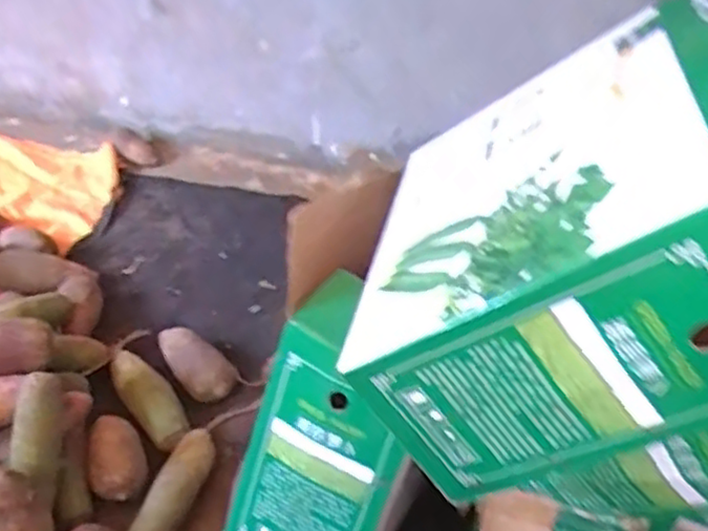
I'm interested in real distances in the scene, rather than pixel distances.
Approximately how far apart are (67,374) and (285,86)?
0.702 meters

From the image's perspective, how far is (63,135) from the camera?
1564 millimetres

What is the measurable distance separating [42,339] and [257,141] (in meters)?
0.723

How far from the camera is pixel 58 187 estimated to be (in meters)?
1.392

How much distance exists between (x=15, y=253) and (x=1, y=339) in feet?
1.152

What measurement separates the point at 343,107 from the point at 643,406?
1.027m

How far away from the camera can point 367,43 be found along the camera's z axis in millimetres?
1288

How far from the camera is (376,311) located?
0.533 metres

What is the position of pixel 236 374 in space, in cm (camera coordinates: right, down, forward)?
(-16.4, 15.2, 102.8)

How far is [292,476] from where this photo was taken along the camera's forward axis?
67.1cm

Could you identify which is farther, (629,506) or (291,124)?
(291,124)

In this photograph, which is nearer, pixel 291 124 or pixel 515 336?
pixel 515 336

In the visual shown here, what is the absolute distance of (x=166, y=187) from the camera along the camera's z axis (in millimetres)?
1424

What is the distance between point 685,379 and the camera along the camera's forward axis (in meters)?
0.420

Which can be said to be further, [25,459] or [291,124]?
[291,124]

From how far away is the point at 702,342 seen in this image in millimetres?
409

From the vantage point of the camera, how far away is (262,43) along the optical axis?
4.420 feet

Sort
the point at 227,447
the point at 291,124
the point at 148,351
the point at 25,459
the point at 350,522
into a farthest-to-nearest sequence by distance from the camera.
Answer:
the point at 291,124, the point at 148,351, the point at 227,447, the point at 25,459, the point at 350,522

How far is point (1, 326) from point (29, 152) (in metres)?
0.709

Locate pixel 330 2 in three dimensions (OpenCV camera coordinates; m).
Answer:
(-0.040, -0.448, 1.260)

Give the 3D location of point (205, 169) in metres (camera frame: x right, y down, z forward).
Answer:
(-0.299, -0.193, 1.473)

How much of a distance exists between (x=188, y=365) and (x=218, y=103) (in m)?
0.652

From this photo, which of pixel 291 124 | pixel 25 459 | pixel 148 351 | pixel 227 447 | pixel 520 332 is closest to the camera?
pixel 520 332
